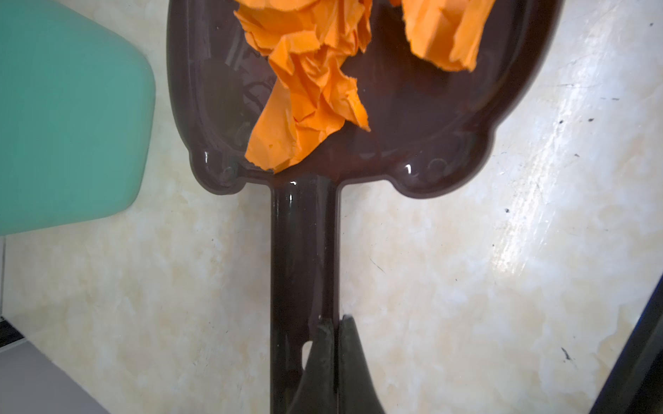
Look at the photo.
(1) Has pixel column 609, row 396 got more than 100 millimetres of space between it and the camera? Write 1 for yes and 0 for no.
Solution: 1
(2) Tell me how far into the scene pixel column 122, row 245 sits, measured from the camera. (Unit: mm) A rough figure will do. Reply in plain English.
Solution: The camera is 288 millimetres from pixel column 122, row 245.
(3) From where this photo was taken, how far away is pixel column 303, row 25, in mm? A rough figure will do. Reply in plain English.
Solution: Around 75 millimetres.
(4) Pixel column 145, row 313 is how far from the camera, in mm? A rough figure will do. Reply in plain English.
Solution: The depth is 285 millimetres.
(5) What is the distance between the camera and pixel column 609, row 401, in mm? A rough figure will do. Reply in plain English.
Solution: About 153 millimetres from the camera.
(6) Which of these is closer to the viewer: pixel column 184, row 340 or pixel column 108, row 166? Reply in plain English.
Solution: Looks like pixel column 108, row 166.
